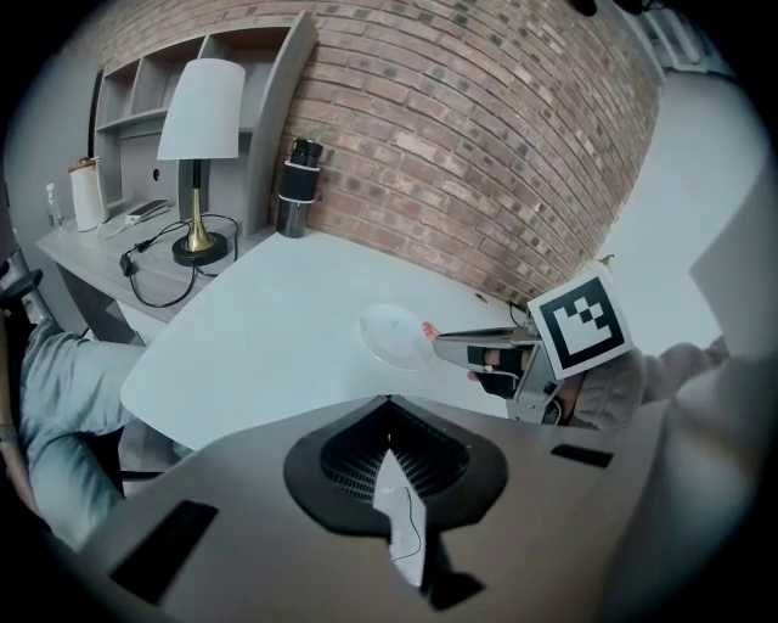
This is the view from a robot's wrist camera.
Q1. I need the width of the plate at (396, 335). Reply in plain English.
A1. Probably around 15 centimeters.

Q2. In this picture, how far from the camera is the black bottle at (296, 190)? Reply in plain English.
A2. I'd say 36 centimeters.

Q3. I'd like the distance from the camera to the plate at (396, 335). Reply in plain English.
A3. I'd say 32 centimeters.

